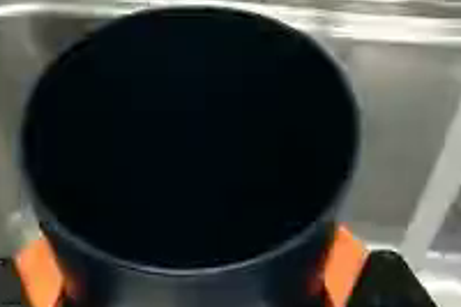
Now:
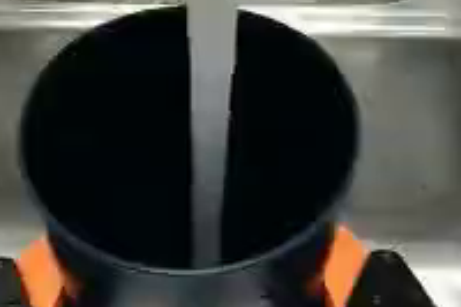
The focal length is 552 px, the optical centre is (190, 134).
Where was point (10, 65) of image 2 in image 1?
hidden
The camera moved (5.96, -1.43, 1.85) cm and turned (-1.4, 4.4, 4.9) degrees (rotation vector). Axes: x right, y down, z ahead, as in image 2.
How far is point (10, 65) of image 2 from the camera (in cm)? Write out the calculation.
Match in image 1: hidden, so can't triangulate
Depth by eye ≈ 34.4 cm
